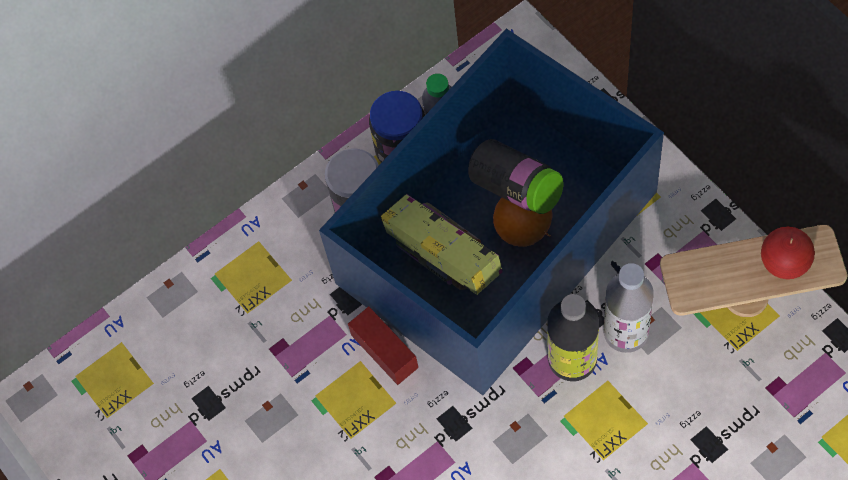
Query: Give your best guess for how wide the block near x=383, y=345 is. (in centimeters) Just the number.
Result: 4
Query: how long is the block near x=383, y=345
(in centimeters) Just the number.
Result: 10
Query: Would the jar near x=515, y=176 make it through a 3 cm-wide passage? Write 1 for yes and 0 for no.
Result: 0
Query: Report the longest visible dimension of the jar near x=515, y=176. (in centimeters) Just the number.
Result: 13
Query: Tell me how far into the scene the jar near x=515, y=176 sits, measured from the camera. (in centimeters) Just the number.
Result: 211
